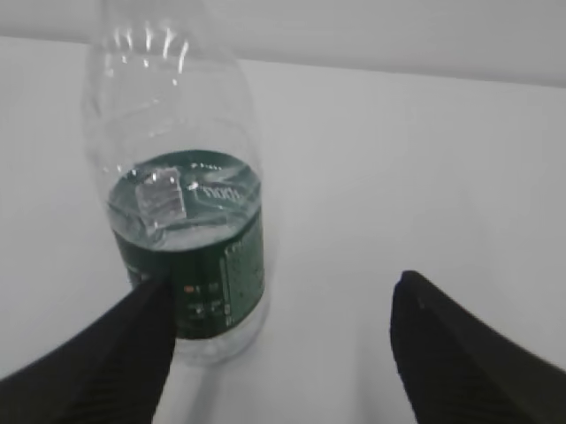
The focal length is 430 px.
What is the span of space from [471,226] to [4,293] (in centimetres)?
25.0

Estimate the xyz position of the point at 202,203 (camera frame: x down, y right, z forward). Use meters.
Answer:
(0.002, -0.025, 0.131)

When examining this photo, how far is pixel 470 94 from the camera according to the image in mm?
393

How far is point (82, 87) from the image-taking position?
383 millimetres

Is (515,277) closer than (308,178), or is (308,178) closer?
(515,277)

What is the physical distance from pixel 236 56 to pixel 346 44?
0.386 feet

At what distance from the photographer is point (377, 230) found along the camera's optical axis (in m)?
0.252

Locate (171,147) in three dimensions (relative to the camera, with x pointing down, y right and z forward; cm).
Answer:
(-3.5, -8.2, 31.4)

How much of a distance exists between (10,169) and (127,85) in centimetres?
13.7

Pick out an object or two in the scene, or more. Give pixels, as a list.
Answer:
- bottle (181, 203)

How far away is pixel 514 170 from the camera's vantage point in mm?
303

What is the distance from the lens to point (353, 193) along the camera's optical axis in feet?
0.916

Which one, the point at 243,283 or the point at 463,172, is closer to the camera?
the point at 243,283

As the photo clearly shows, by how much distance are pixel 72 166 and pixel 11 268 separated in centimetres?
9.0

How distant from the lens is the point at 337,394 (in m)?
0.176

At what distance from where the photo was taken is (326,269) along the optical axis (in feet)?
0.745

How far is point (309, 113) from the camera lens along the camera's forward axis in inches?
14.19

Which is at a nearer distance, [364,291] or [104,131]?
[364,291]
